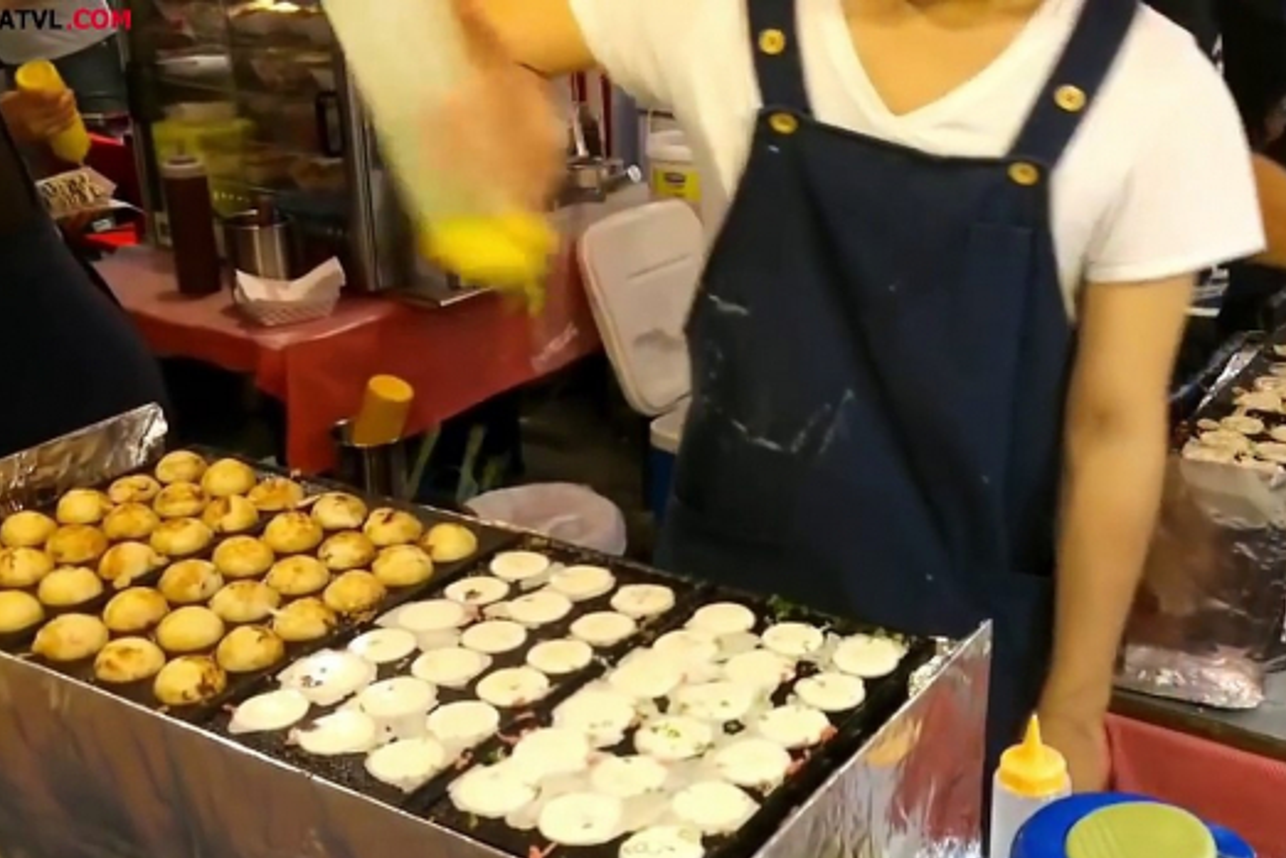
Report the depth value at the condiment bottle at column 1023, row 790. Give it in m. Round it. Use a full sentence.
From the viewpoint of this photo, the condiment bottle at column 1023, row 790 is 1.67m away.
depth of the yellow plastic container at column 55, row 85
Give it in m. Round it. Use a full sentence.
The estimated depth of the yellow plastic container at column 55, row 85 from the camera is 3.49m.
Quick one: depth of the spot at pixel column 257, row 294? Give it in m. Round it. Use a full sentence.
The spot at pixel column 257, row 294 sits 3.22m from the camera.
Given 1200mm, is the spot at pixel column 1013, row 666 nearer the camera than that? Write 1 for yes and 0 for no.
0
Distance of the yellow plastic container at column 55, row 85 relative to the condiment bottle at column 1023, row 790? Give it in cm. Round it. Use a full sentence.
The actual distance between the condiment bottle at column 1023, row 790 and the yellow plastic container at column 55, row 85 is close to 234cm.
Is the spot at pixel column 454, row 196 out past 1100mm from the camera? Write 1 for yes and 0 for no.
1
